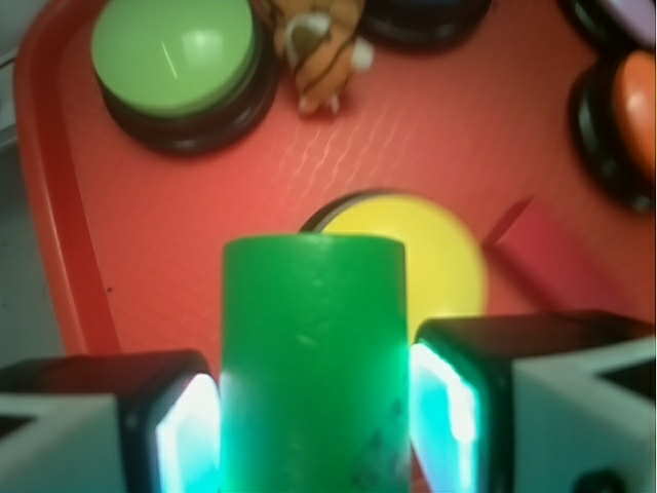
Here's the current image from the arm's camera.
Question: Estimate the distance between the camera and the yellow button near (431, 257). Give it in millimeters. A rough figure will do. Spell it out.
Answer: One hundred thirty-two millimetres.

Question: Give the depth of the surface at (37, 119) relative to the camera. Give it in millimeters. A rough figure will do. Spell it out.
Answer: One hundred fifty-eight millimetres.

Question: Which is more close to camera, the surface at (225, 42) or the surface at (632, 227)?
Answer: The surface at (225, 42).

